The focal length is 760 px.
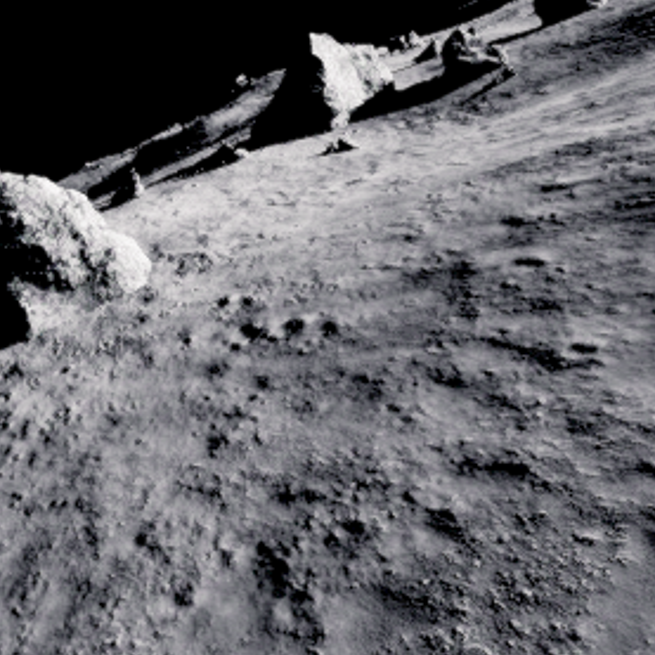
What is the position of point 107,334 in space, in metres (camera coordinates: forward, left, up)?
(19.57, 5.94, -0.20)

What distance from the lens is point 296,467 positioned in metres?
10.7

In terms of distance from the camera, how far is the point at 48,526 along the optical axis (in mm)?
11289

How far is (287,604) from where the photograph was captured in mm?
8155

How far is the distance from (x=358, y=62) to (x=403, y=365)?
54098 millimetres

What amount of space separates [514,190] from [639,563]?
1383 centimetres

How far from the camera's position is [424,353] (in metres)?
12.6

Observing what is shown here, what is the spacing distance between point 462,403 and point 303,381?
327 centimetres

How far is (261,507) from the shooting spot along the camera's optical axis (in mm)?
10040

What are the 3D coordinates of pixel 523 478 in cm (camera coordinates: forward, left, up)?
(882, -198, -160)

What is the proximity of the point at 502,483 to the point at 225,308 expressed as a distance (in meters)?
11.0

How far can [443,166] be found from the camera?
28.2 m

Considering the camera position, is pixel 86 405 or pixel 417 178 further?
pixel 417 178

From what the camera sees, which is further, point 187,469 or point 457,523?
point 187,469

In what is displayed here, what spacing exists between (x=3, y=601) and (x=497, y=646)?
6510 millimetres

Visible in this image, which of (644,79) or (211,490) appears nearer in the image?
(211,490)

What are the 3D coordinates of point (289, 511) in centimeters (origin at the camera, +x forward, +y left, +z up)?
(971, 55, -230)

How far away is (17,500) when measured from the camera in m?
12.4

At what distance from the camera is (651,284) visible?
11997 millimetres

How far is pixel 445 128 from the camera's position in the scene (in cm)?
5010

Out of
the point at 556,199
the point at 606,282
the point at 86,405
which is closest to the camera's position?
the point at 606,282

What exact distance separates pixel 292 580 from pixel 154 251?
21.9 m

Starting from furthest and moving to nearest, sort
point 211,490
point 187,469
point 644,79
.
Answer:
point 644,79 > point 187,469 > point 211,490
